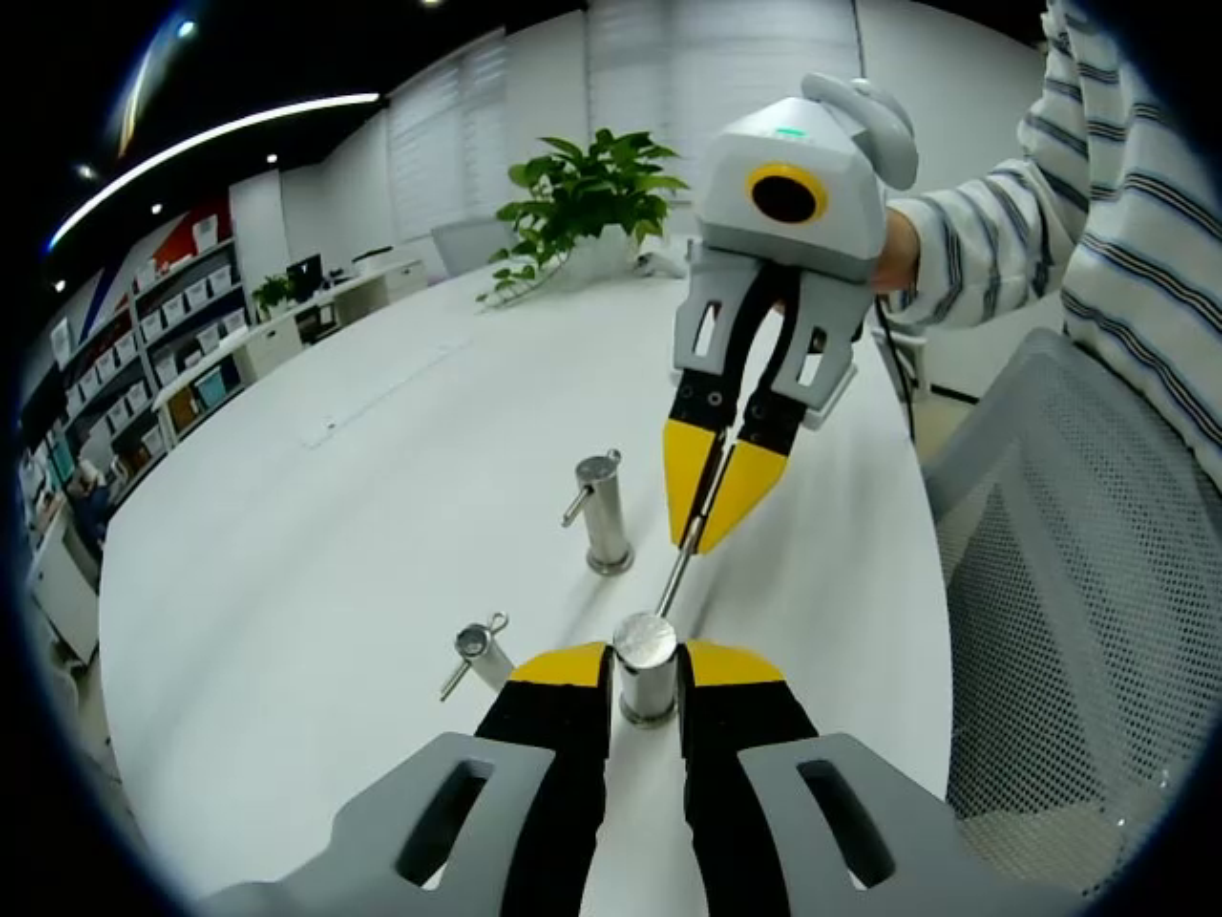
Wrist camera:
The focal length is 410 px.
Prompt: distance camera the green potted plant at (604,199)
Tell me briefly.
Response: Around 693 mm.

